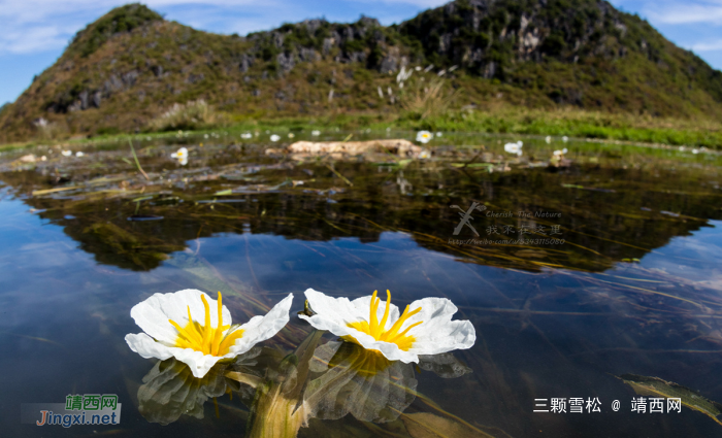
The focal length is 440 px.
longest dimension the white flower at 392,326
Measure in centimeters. Around 5.8 cm, longest side.
